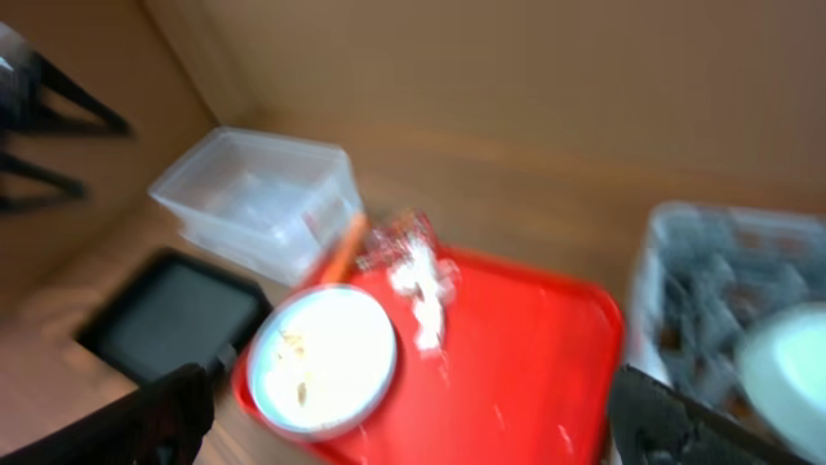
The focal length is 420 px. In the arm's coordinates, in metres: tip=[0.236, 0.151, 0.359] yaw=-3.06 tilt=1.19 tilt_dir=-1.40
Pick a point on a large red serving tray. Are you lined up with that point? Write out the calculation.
Large red serving tray: at (497, 402)
Going straight down, the gripper lands: below the image
Offset right in the image ≈ 0.015 m
Offset up in the image ≈ 0.130 m
Image right, in the arm's axes = (cos(yaw), sin(yaw)) = (cos(-3.06), sin(-3.06)) = (-0.997, -0.082)
Image up, in the arm's axes = (-sin(yaw), cos(yaw)) = (0.082, -0.997)
Move = offset right * image right + offset up * image up = 0.015 * (-0.997, -0.082) + 0.130 * (0.082, -0.997) = (-0.004, -0.131) m
New position = tip + move = (0.236, 0.151) + (-0.004, -0.131) = (0.232, 0.020) m
Length of the move = sqrt((-0.004)^2 + (-0.131)^2) = 0.131 m
Lined up (within 0.02 m)? 0.131 >= 0.02, so no
